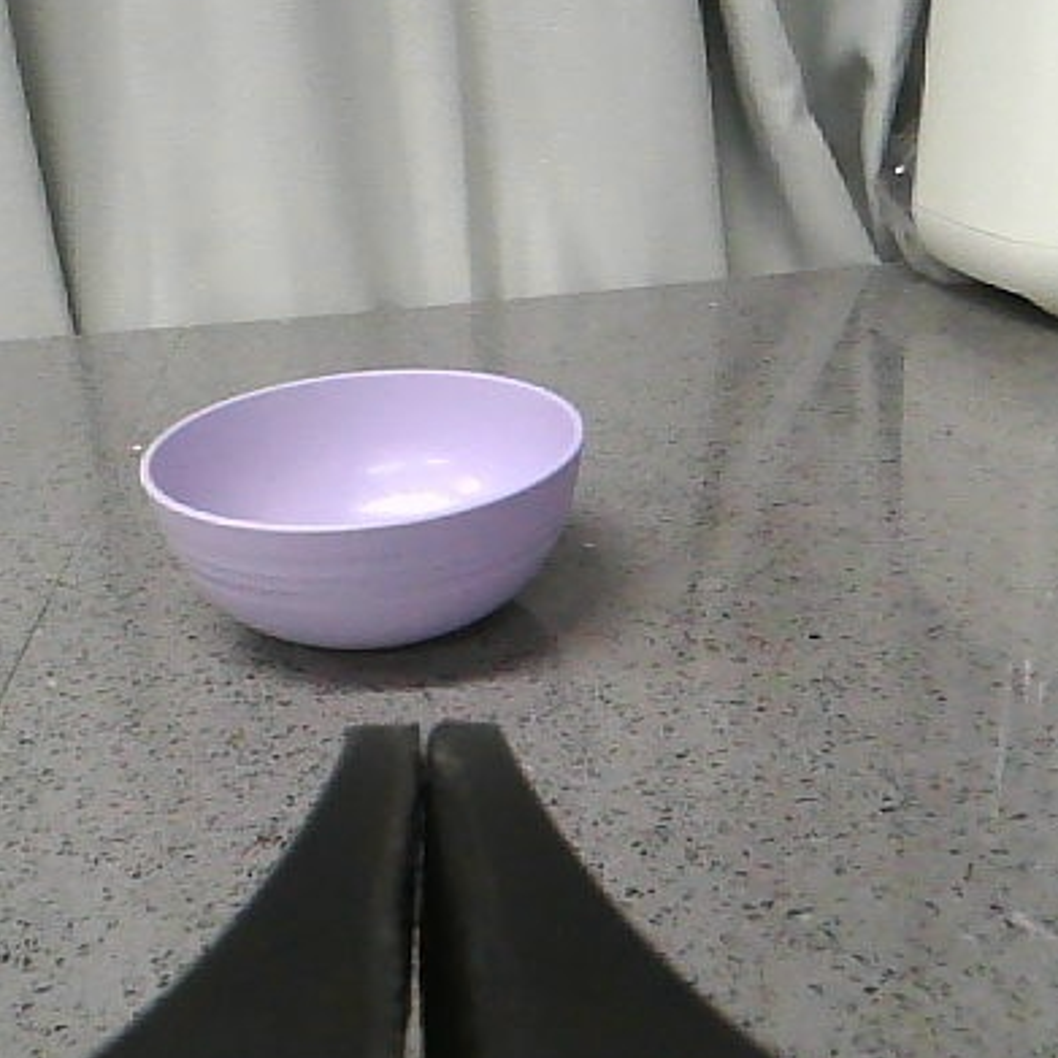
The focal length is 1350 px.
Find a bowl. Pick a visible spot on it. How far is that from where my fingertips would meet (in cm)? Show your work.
Where the fingertips would meet: at (429, 825), depth ~ 12.0 cm
Bowl: at (334, 496), depth ~ 45.9 cm
Forward = object depth - fingertip depth = 45.9 - 12.0 = 33.9 cm
Right of the fingertips ~ -3.2 cm
Down from the fingertips ~ -2.7 cm
Distance = sqrt(forward**2 + right**2 + down**2) = sqrt(33.9**2 + (-3.2)**2 + (-2.7)**2) = 34.2 cm
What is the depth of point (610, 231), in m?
0.78
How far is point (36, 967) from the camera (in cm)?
28.8
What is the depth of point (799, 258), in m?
0.80
